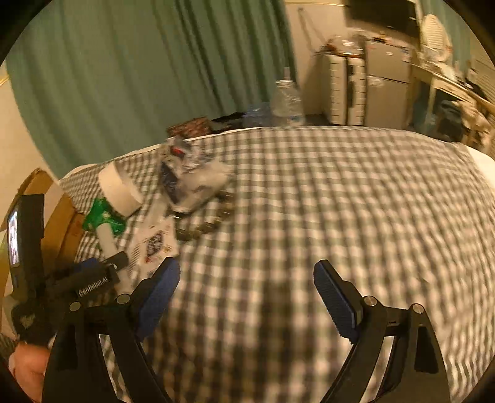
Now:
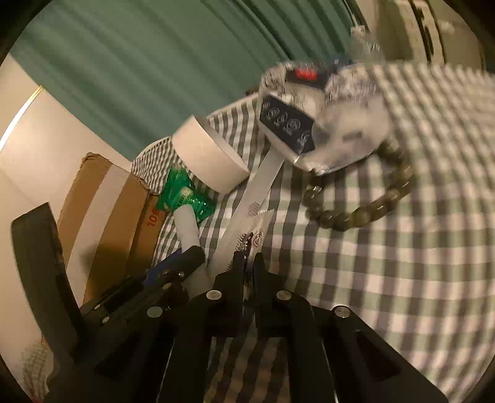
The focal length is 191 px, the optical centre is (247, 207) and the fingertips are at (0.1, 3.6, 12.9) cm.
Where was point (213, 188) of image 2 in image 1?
[120, 212]
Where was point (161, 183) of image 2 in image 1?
[84, 204]
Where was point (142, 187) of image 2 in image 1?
[71, 205]
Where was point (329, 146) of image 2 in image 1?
[185, 196]
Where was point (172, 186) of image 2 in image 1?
[96, 210]
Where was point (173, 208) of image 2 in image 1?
[96, 226]
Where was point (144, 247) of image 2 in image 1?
[69, 250]
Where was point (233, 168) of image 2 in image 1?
[133, 201]
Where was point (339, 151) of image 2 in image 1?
[191, 198]
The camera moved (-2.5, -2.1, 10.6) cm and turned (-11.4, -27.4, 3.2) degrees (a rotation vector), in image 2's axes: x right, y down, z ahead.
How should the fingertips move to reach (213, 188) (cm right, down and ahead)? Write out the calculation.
In image 1: (120, 212)
Lens distortion: too large to triangulate
Depth: about 16.5 cm
Right of the camera = (x - centre x) * depth / focal length = (213 - 247) * 16.5 / 191 = -2.9 cm
Down from the camera = (y - centre y) * depth / focal length = (188 - 207) * 16.5 / 191 = -1.6 cm
Offset = (right, down, depth) - fingertips = (-2.9, -1.6, 16.5) - (0.1, 3.6, 12.9) = (-3.0, -5.2, 3.6) cm
Between the fingers? no
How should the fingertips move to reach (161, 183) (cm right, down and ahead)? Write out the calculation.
In image 1: (84, 204)
Lens distortion: too large to triangulate
Depth: about 31.9 cm
Right of the camera: about -15.4 cm
Down from the camera: about -4.2 cm
Offset = (right, down, depth) - fingertips = (-15.4, -4.2, 31.9) - (0.1, 3.6, 12.9) = (-15.5, -7.8, 19.0) cm
Between the fingers? no
